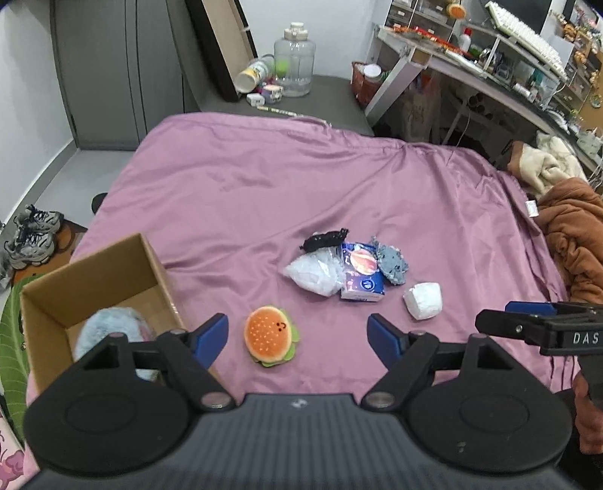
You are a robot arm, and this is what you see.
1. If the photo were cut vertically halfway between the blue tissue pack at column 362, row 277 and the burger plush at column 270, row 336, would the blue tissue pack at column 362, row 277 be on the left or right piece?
right
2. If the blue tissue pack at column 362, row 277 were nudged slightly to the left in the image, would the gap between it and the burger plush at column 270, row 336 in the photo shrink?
yes
